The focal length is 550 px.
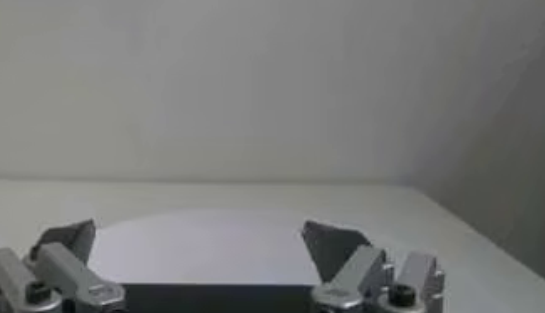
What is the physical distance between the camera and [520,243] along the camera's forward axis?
801mm

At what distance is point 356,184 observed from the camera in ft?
2.377

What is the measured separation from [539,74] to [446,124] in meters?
0.129

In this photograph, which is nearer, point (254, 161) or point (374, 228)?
point (374, 228)

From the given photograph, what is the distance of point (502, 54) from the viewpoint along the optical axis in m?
0.719

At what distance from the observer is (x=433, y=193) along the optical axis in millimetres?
752

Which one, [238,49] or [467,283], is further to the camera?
[238,49]

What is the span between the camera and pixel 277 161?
696mm

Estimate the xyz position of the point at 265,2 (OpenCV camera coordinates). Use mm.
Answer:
(-9, -181, 638)

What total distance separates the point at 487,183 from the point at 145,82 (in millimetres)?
455

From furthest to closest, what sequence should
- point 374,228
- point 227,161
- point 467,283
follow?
point 227,161
point 374,228
point 467,283

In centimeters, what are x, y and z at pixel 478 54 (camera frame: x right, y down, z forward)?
(24.7, -12.7, 71.2)

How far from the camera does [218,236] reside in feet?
1.587

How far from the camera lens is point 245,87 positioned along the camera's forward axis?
661 millimetres

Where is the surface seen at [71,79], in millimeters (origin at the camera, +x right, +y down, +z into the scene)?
(-237, -90, 615)

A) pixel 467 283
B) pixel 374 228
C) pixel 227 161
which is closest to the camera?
pixel 467 283

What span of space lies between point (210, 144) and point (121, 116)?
0.114 m

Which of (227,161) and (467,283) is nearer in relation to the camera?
(467,283)

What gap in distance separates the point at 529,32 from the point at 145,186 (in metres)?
0.504

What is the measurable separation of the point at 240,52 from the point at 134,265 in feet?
1.012

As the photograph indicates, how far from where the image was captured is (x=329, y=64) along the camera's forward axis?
2.215 feet

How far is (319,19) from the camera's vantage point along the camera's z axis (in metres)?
0.657

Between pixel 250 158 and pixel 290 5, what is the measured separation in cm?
19.0
